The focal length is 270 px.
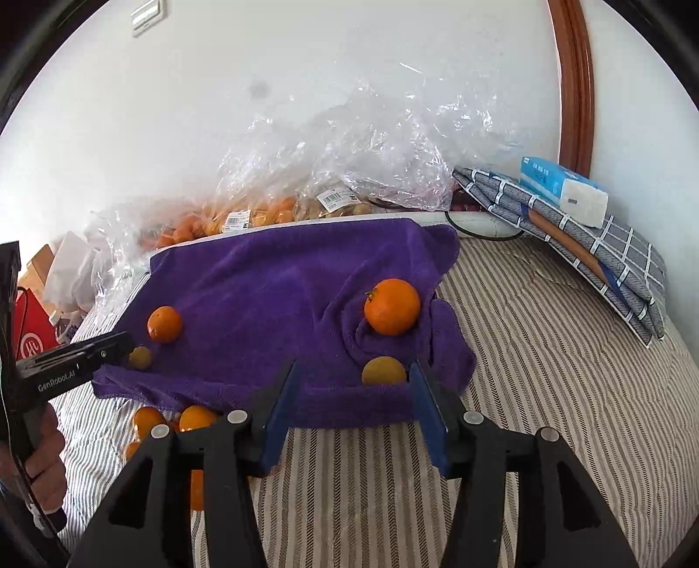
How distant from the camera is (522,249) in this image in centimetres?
28.5

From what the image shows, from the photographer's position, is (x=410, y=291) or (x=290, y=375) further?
(x=410, y=291)

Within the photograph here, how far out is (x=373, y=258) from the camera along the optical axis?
0.276m

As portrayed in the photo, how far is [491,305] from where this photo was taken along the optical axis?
0.743 feet

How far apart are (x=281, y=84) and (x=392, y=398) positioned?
465 mm

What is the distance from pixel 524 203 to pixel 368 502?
0.310m

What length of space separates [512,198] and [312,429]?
30.5 centimetres

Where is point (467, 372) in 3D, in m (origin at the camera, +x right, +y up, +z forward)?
(0.078, -0.052, 0.169)

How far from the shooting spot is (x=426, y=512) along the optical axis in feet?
0.370

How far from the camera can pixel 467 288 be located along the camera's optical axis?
0.248 meters

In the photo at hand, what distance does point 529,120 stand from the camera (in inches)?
13.75

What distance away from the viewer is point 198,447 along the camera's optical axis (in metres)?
0.063

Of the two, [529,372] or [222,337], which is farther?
[222,337]

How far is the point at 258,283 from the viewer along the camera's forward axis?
0.916 feet

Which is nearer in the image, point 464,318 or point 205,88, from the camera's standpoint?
point 464,318

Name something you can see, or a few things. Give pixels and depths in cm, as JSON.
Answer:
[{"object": "tangerine", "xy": [392, 307], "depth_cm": 18.9}, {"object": "tissue pack", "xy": [564, 190], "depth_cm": 24.0}, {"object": "striped bedding", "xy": [546, 393], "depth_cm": 15.2}]

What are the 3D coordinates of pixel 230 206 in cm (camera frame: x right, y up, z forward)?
(-20.6, 15.2, 39.5)

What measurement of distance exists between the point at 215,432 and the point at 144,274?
1.293 feet
